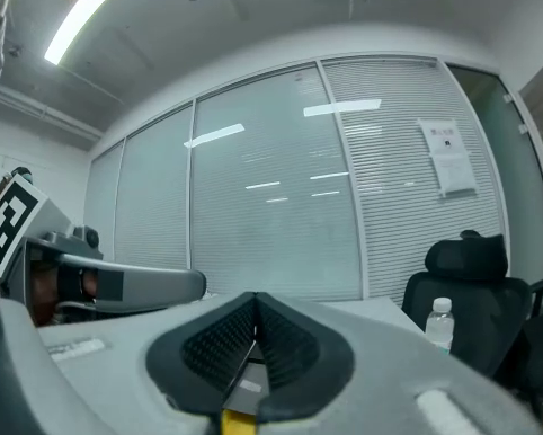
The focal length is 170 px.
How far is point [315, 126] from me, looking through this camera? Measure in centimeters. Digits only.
102.7

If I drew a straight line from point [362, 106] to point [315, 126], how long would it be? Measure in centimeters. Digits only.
36.6

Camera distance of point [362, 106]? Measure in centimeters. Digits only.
96.1

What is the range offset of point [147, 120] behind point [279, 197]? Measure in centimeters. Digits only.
42.7

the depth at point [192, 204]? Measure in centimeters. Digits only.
119.5

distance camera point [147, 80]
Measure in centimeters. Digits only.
162.2

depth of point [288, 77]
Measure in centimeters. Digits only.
111.7

